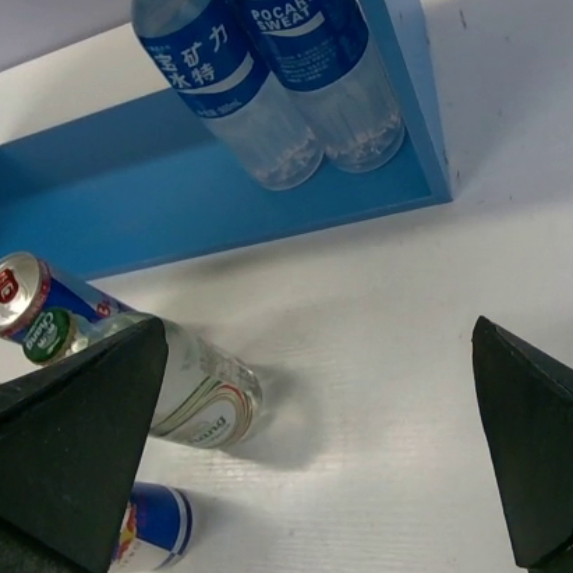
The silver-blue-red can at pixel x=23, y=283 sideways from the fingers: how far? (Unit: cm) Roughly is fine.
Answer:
18 to the left
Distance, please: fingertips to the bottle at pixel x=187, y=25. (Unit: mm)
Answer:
230
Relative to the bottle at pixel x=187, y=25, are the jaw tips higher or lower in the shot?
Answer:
lower
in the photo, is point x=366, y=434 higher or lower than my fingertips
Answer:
lower
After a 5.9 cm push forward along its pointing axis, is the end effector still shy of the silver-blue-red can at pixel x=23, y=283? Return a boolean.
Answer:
true
